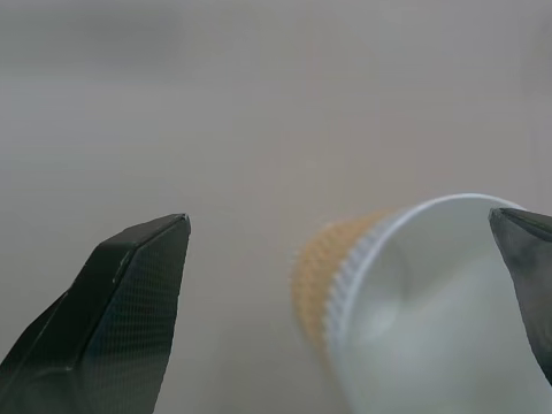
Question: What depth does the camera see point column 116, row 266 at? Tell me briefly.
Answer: Approximately 70 mm.

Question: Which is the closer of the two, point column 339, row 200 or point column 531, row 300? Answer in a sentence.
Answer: The nearer one is point column 531, row 300.

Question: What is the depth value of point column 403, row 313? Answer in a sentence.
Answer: The camera is 182 mm from point column 403, row 313.

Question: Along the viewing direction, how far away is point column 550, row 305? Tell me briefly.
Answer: Depth: 77 mm.

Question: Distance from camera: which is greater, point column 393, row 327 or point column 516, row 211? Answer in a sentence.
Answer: I think point column 393, row 327.

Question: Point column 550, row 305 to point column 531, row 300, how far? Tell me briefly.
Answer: About 6 mm, straight-line.

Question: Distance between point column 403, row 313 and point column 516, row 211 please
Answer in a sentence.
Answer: My estimate is 98 mm.

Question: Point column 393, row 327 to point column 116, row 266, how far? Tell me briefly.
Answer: Close to 137 mm.

